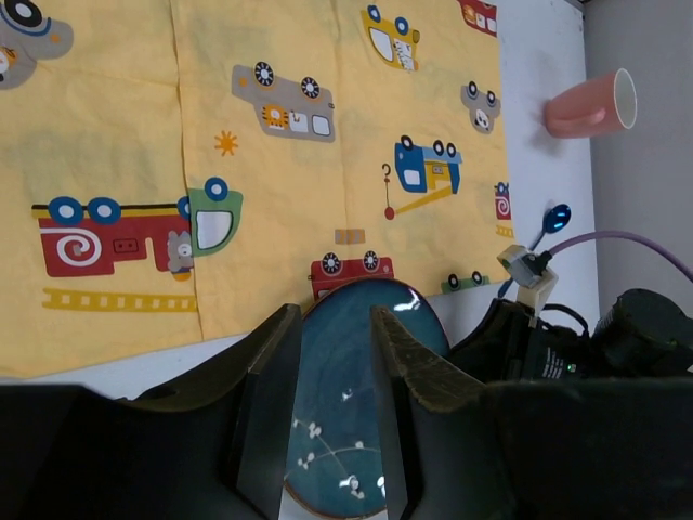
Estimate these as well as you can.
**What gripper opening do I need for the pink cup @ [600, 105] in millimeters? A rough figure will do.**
77

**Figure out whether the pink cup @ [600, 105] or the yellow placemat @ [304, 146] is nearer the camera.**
yellow placemat

